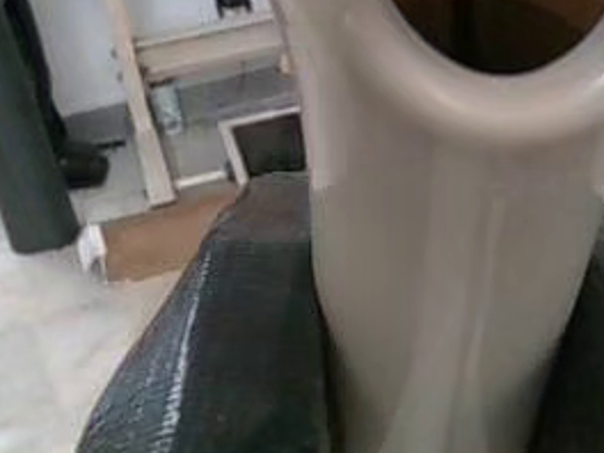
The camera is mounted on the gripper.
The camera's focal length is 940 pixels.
What's the 3D distance point <527, 316> to point <248, 259>?
a: 1.9 inches
b: 0.4 inches
c: 0.9 inches
d: 4.1 inches
c

How far from the camera would you say point <380, 326> is?
a: 1.5 inches
b: 0.8 inches
c: 0.4 inches
d: 2.7 inches
d

Give me the direct distance from point <380, 326> to point <570, 408>.
a: 1.1 inches
b: 1.8 inches
c: 0.7 inches
c

Camera-to-point <470, 390> range?
a: 2.9 inches
b: 6.9 inches
c: 10.8 inches
d: 4.4 inches
a

how far away is point <527, 316> from the camera in this shot
a: 1.8 inches
b: 1.2 inches
c: 2.7 inches
c

At what distance from the camera does point <248, 259> appear?
a: 3.0 inches
b: 5.3 inches
a

